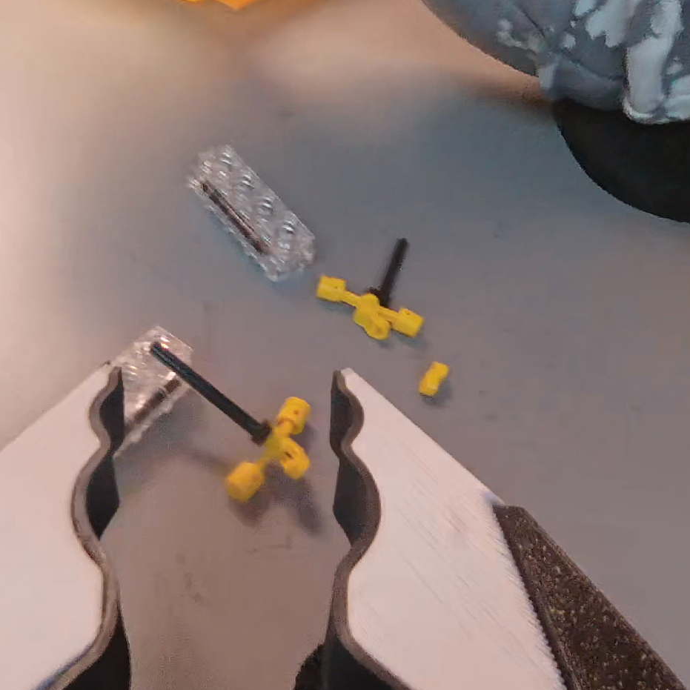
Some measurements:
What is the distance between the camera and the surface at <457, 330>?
10.8 inches from the camera.
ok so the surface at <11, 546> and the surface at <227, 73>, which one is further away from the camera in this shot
The surface at <227, 73> is the more distant one.
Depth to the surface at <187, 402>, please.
Roughly 8.1 inches.
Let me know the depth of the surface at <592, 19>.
Looks like 13.9 inches.
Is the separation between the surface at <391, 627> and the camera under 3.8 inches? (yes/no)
Yes
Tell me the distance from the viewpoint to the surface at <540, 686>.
Somewhere near 2.6 inches.
